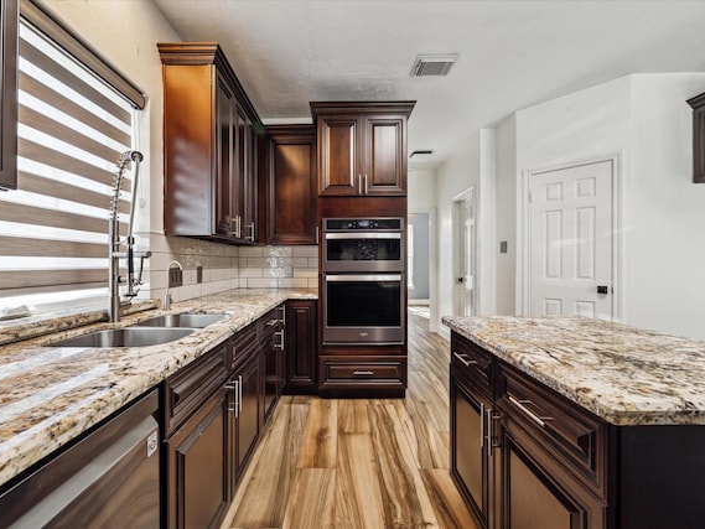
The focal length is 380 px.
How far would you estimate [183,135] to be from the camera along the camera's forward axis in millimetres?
2302

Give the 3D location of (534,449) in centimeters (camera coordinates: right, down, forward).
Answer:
(52, 53, 112)

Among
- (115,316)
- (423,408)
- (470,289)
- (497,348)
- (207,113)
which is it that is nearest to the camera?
(497,348)

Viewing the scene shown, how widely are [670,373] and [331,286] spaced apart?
2401 millimetres

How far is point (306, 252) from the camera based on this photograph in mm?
3862

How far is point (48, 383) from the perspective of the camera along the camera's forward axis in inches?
32.3

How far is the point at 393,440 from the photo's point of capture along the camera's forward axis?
98.5 inches

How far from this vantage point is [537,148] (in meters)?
3.81

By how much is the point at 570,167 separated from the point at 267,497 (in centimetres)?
360

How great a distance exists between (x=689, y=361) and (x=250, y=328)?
179cm

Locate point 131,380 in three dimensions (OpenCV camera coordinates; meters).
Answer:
(-0.50, 0.27, 0.86)

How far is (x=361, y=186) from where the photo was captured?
3.19m

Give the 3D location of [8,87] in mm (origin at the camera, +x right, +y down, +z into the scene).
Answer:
(-791, -407, 853)

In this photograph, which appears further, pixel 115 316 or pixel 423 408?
pixel 423 408

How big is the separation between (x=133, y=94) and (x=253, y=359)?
158cm

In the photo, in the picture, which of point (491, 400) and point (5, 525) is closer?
point (5, 525)

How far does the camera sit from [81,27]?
5.26ft

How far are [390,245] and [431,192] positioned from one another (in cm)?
367

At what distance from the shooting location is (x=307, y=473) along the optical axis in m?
2.09

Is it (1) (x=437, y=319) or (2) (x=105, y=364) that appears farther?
(1) (x=437, y=319)

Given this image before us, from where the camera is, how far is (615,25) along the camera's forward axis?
2567mm

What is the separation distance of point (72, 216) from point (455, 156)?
4.80 meters

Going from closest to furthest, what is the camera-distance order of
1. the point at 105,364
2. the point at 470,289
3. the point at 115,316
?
the point at 105,364 → the point at 115,316 → the point at 470,289
